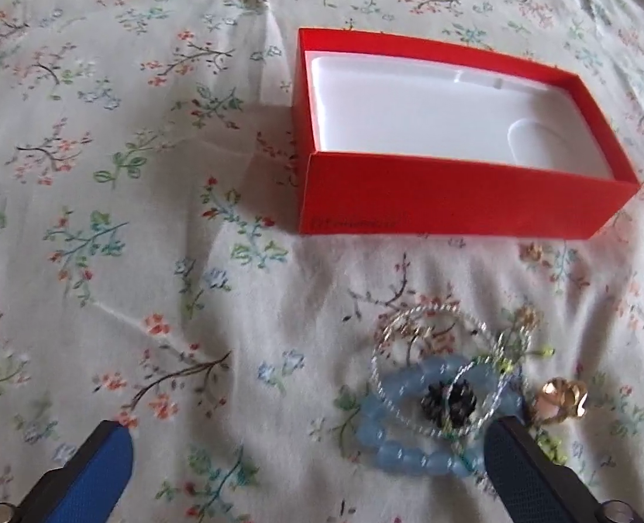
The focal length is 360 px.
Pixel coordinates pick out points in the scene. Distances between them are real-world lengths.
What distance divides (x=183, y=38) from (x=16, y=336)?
21.7 cm

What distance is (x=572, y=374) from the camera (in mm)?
189

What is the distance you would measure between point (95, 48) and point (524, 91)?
0.291 metres

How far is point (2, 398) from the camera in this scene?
147mm

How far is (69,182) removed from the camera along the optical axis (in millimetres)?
200

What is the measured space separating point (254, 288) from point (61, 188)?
4.83 inches

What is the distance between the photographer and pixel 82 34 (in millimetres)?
259

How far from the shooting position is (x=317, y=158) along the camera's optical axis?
0.525 feet

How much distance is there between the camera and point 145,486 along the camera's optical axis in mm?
144

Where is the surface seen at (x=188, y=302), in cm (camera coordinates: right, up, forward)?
(-5.8, -1.7, 18.0)

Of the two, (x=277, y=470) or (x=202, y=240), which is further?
(x=202, y=240)

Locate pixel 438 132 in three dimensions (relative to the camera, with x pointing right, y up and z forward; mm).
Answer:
(59, 66, 205)

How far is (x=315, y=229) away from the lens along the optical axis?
7.96 inches

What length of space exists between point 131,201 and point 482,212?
0.568ft

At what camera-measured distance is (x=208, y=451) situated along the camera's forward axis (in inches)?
6.09

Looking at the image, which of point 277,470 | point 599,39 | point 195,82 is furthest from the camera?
point 599,39

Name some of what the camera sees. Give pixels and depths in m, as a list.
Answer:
- red box [457, 191]: 0.184 m
- little yellow-green beading [510, 361]: 0.189 m
- floral bedspread [134, 250]: 0.187 m

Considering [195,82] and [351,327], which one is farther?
[195,82]
